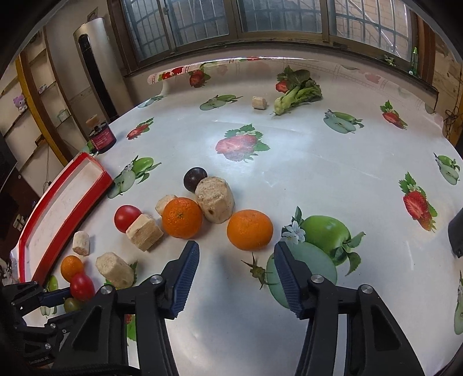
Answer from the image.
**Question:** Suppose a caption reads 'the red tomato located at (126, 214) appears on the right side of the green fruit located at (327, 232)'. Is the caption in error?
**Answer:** yes

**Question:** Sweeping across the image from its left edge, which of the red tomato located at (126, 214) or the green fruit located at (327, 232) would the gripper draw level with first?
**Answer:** the red tomato

